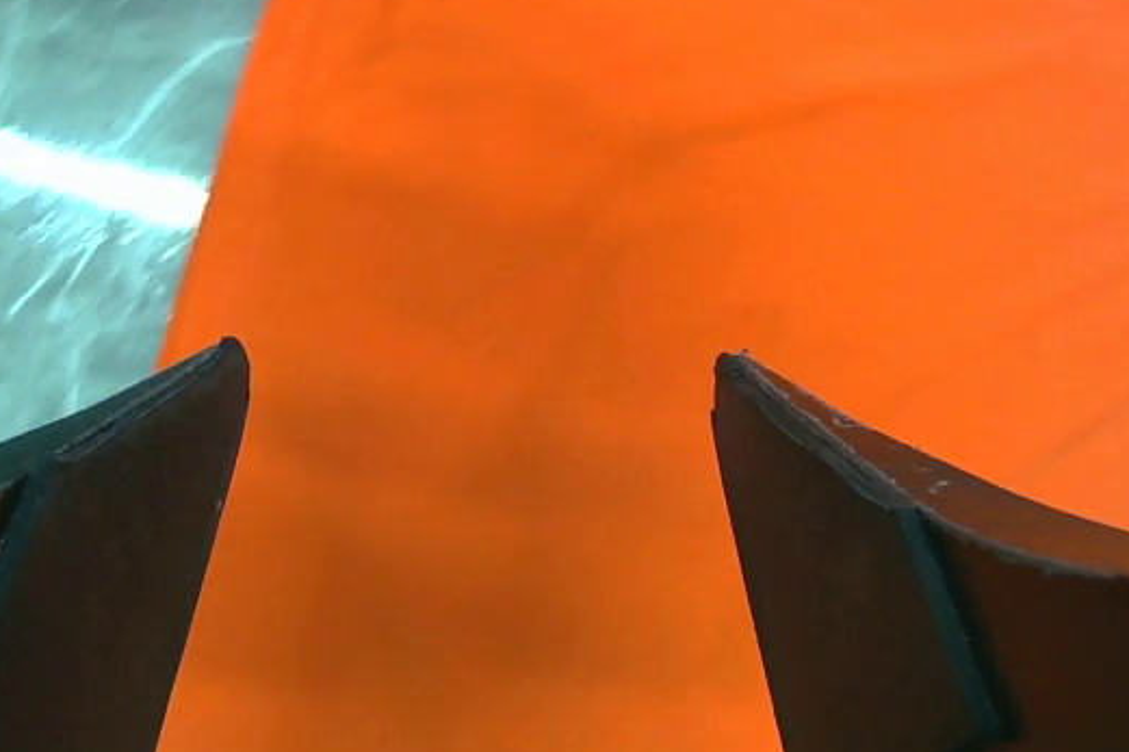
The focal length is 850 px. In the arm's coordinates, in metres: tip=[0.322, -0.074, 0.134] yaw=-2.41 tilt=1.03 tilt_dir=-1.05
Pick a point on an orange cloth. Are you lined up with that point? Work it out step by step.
Orange cloth: at (670, 55)
Where the gripper would land if lowered vertically: (366, 364)
Error right in the image ≈ 0.103 m
Error up in the image ≈ 0.110 m
Image right, in the arm's axes = (cos(yaw), sin(yaw)) = (cos(-2.41), sin(-2.41)) = (-0.744, -0.668)
Image up, in the arm's axes = (-sin(yaw), cos(yaw)) = (0.668, -0.744)
Move = error right · image right + error up · image up = 0.103 · (-0.744, -0.668) + 0.110 · (0.668, -0.744) = (-0.003, -0.151) m
Target = tip + move = (0.322, -0.074) + (-0.003, -0.151) = (0.319, -0.225) m
Distance to move = √((-0.003)² + (-0.151)²) = 0.151 m
Lined up (within 0.02 m)? 0.151 ≥ 0.02, so no
